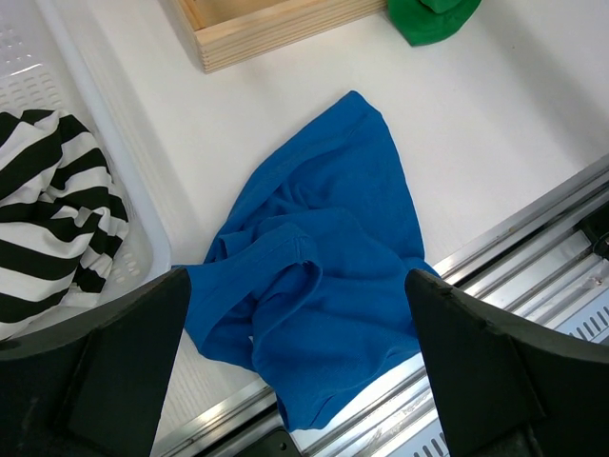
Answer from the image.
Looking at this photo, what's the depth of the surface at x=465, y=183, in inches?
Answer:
About 17.3 inches
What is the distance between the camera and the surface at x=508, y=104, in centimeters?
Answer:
About 47.6 centimeters
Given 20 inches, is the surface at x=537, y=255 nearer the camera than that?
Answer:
Yes
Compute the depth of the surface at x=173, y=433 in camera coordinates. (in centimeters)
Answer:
About 33.9 centimeters
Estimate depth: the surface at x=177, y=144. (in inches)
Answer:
About 16.0 inches
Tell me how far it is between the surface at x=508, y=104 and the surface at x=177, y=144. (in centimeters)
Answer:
About 41.6 centimeters
